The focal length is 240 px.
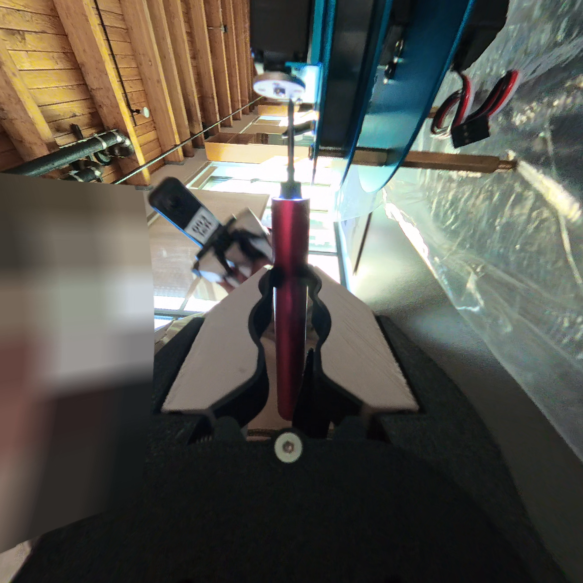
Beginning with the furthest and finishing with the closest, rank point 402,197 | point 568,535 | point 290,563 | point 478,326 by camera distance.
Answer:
point 402,197 > point 478,326 > point 568,535 > point 290,563

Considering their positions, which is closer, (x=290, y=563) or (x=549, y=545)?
(x=290, y=563)

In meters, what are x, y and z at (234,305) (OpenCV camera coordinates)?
(-0.023, 0.006, 0.100)

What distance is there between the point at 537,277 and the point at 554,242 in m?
0.011

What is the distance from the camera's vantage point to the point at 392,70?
0.254 ft

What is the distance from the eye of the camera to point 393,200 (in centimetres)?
21.4

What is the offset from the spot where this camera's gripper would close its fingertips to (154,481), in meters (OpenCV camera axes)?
(-0.025, 0.051, -0.106)

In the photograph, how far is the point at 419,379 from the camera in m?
0.070

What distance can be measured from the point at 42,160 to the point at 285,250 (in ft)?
9.552

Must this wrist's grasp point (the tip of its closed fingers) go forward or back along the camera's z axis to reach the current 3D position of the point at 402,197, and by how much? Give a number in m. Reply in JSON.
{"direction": "forward", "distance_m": 0.041}

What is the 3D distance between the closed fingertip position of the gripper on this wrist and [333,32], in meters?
0.105

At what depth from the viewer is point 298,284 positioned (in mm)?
134

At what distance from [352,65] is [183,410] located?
0.322 ft

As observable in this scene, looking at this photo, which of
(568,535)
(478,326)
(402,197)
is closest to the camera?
(568,535)

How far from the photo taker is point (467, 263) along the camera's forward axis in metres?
0.111

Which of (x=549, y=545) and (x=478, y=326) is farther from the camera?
(x=478, y=326)

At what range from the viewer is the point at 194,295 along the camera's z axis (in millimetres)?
2464

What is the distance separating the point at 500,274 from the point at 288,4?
0.112 metres

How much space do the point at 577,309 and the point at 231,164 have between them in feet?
18.098

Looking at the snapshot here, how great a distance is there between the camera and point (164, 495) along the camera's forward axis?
0.045 meters

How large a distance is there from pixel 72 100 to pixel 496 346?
162.75 inches

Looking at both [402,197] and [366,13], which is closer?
[366,13]

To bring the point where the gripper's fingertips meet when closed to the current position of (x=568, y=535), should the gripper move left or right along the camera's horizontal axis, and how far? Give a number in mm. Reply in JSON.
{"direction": "right", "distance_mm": 75}

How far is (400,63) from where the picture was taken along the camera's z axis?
0.223ft

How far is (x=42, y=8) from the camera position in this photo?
2307 millimetres

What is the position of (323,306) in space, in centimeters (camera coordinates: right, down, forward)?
(1.3, 0.6, 9.9)

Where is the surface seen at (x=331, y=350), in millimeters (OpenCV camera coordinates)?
(13, 19, 79)
